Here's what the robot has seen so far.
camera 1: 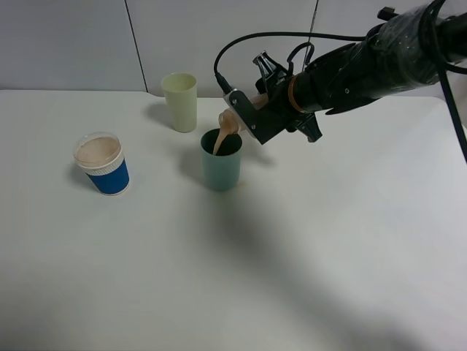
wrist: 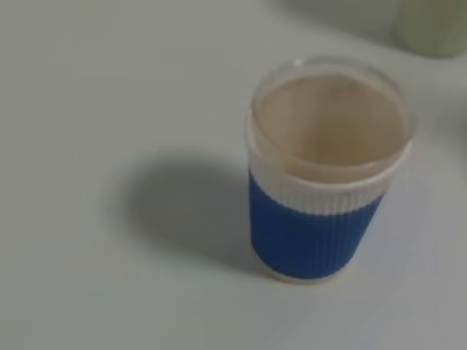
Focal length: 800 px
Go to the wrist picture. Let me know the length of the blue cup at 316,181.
Approx. 70mm
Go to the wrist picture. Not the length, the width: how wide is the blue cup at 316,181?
Approx. 40mm
